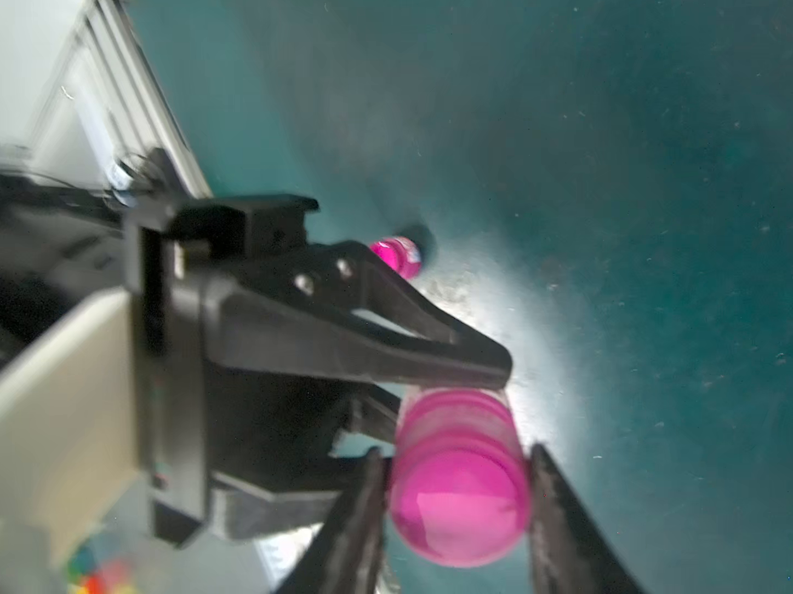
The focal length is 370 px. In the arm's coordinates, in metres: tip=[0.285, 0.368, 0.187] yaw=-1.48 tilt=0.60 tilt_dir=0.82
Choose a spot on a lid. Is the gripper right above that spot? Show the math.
Lid: pixel (459, 483)
Going straight down, the gripper lands at: (448, 468)
Gap right in the picture ≈ 0.007 m
Gap up in the picture ≈ 0.002 m
Picture right, in the arm's axes = (cos(yaw), sin(yaw)) = (cos(-1.48), sin(-1.48)) = (0.091, -0.996)
Picture up, in the arm's axes = (-sin(yaw), cos(yaw)) = (0.996, 0.091)
Move = gap right · picture right + gap up · picture up = 0.007 · (0.091, -0.996) + 0.002 · (0.996, 0.091) = (0.003, -0.007) m
Target = tip + move = (0.285, 0.368) + (0.003, -0.007) = (0.288, 0.361) m
Distance to move = √(0.003² + (-0.007)²) = 0.008 m
Lined up (within 0.02 m)? 0.008 < 0.02, so yes
